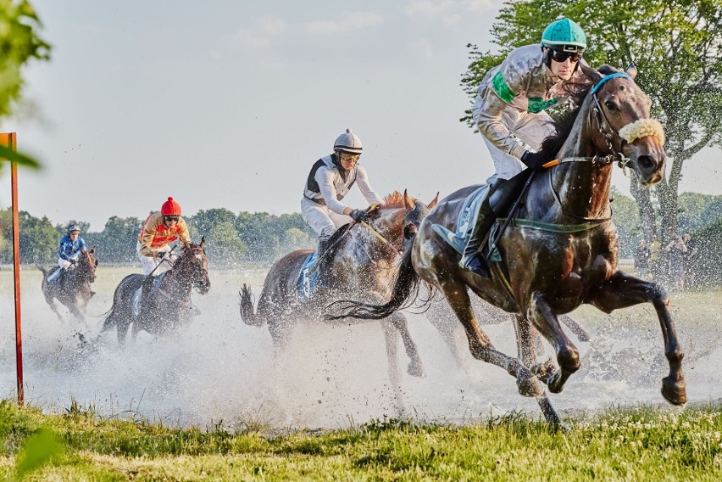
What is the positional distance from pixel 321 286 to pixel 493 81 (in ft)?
14.9

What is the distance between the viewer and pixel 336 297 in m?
10.1

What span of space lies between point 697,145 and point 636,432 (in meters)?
22.1

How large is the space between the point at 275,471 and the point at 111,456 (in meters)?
1.30

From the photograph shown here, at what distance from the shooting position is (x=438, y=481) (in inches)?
182

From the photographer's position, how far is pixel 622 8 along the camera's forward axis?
2405 cm

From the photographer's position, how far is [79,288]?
17828 mm

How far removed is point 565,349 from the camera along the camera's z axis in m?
5.61

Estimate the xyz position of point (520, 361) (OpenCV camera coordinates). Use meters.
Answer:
(1.22, 0.93, 6.65)

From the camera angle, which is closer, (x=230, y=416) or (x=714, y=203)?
(x=230, y=416)

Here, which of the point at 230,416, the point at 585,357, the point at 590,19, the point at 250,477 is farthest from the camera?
the point at 590,19

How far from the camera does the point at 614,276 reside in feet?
19.4

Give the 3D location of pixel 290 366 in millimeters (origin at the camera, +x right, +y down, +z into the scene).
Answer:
(-843, 1489, 10344)

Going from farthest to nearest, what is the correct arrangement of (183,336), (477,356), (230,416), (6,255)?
(6,255) → (183,336) → (230,416) → (477,356)

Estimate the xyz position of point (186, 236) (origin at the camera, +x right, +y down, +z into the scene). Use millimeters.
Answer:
(-2680, -71, 13297)

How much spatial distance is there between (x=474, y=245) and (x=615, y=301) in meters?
1.15

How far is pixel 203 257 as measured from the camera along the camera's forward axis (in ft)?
42.6

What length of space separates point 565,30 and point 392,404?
14.5ft

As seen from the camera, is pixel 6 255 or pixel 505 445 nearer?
pixel 505 445

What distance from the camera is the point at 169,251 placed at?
1388 centimetres

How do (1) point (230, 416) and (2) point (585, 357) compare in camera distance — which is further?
(2) point (585, 357)

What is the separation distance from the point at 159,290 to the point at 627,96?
30.7ft

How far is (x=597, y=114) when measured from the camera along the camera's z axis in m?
5.55
